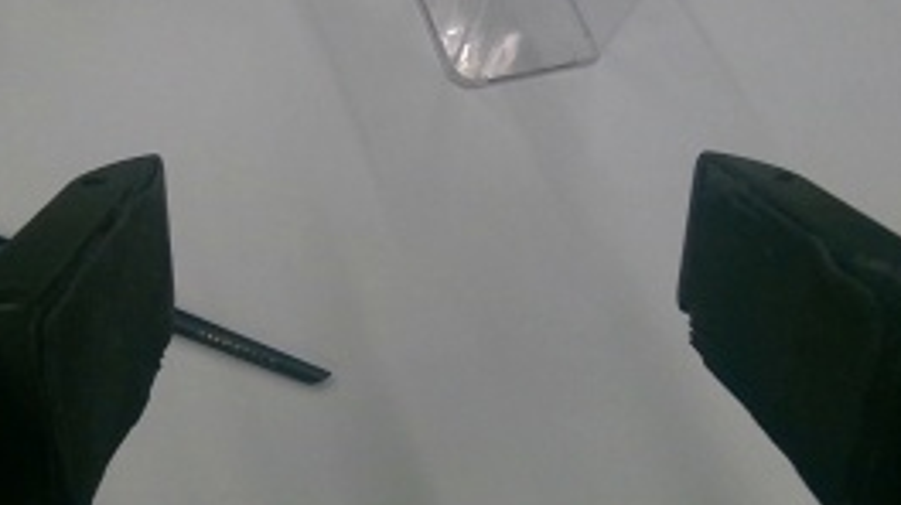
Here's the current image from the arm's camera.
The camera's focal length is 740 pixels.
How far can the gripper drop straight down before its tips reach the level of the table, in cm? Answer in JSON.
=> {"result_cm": 11}
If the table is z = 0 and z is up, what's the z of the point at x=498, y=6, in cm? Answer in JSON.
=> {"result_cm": 4}
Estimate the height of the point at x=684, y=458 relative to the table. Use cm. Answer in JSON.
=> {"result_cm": 0}
